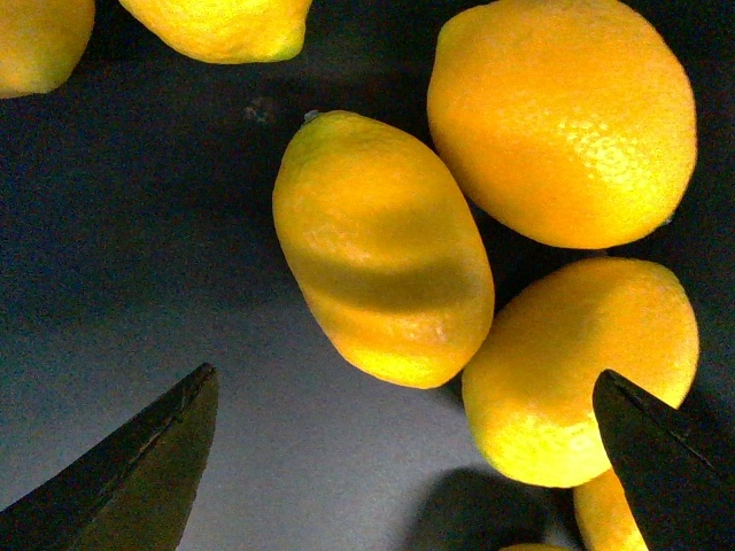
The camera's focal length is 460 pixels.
End to end, the lemon at [385, 246] spans about 82 millimeters.
The span of the lemon at [385, 246] from edge to edge is 52 millimeters.
